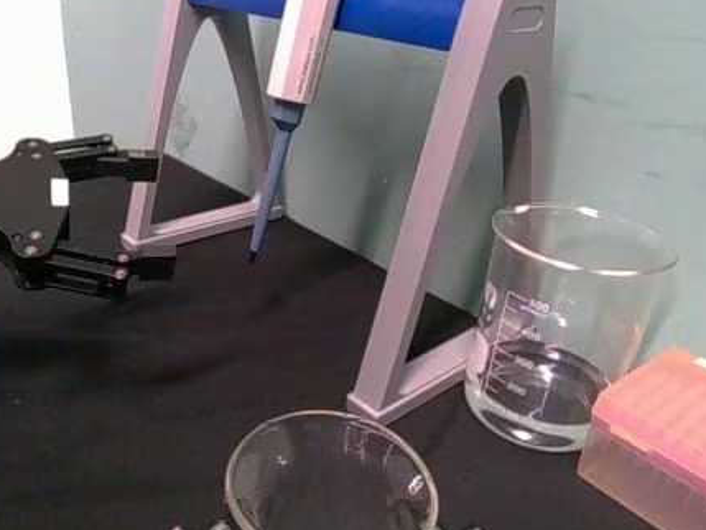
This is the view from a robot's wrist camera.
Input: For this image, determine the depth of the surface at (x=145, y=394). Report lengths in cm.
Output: 38.1
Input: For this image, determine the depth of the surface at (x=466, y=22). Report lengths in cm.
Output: 32.4
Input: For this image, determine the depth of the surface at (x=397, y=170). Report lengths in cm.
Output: 53.8
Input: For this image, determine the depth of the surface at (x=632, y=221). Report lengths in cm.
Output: 40.6
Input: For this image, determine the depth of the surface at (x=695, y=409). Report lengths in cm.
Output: 34.1
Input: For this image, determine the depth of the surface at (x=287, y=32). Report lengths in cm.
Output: 37.6
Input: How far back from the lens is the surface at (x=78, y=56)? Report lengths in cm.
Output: 94.5
